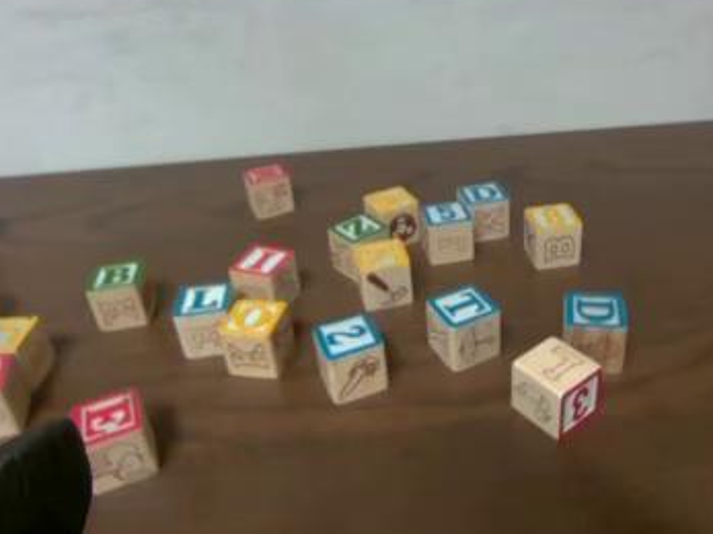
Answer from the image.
Compared to 2 centimetres, is the blue-faced cube located at 463,325 wider?
yep
Give me the range from the camera to the blue-faced cube located at 463,325. Reply in plain English.
Around 34 centimetres.
